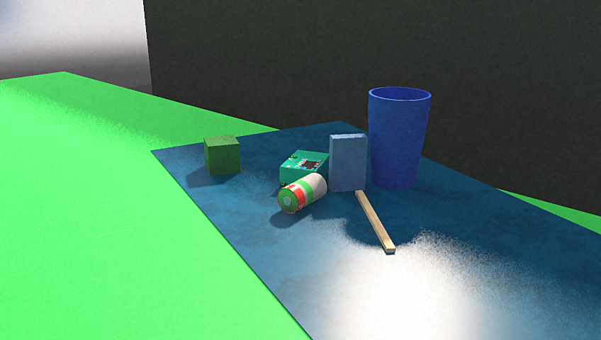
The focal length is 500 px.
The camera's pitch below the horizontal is 22°.
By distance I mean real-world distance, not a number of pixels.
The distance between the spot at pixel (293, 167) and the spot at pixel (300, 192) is 7.5 cm.
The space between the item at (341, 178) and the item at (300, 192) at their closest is 2.1 cm.
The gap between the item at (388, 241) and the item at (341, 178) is 0.8 cm.
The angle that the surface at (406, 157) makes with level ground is 84°.
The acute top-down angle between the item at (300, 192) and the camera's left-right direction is 54°.
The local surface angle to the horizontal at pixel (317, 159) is 0°.
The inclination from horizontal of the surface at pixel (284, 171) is 90°.
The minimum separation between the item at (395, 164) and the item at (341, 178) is 1.0 cm.
